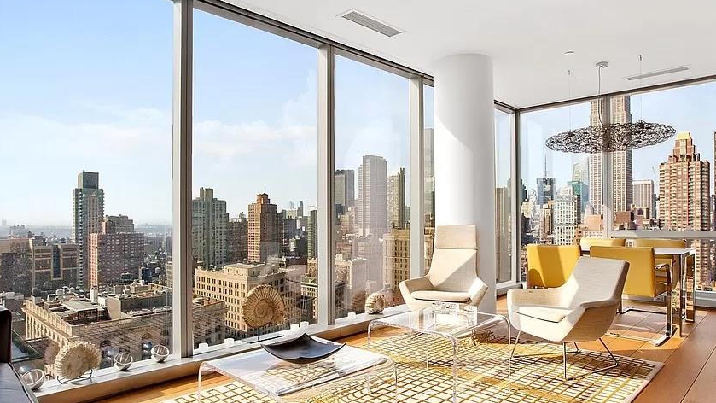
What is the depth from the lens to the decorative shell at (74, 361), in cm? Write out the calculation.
Opposite edges: (54, 361), (101, 361)
Actual span across the line of sight ≈ 28.1 cm
Span in the image = 101 - 54 = 47 px
Focal length ≈ 500 px
Distance = focal length × actual span / span in the image = 500 × 28.1 / 47 = 298.9 cm
